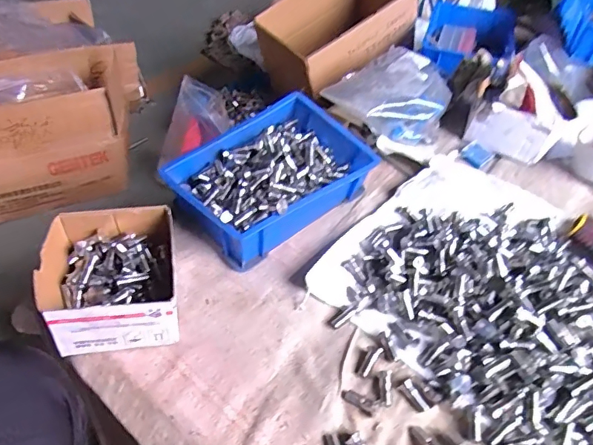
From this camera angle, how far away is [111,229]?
58.9cm

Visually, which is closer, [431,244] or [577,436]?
[577,436]

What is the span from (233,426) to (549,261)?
1.377ft

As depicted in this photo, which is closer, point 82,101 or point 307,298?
point 307,298

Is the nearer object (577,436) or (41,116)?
(577,436)

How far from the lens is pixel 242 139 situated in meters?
0.708

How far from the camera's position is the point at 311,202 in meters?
0.634

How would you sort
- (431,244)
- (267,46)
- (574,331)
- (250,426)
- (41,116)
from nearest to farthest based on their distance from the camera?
(250,426)
(574,331)
(431,244)
(41,116)
(267,46)

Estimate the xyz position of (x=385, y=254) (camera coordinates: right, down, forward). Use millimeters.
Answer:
(117, 42, 649)

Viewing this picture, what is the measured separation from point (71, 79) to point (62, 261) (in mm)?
816

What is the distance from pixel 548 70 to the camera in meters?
0.912

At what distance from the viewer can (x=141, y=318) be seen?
49.9 cm

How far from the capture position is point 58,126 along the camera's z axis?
3.313 ft

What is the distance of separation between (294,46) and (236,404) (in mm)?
976

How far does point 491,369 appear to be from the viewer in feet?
1.752

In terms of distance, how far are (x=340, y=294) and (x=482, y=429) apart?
0.214 metres

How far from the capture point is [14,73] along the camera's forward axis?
3.648 ft

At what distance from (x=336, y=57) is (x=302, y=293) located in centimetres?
63.7

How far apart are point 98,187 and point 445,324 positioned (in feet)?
2.852

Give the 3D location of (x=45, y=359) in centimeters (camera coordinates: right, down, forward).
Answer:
(-22.4, 12.2, 42.2)

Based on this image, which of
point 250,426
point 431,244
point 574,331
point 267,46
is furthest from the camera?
point 267,46

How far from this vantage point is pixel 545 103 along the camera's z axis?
0.814 metres

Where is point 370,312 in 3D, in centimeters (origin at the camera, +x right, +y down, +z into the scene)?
(9.1, 11.1, 60.1)
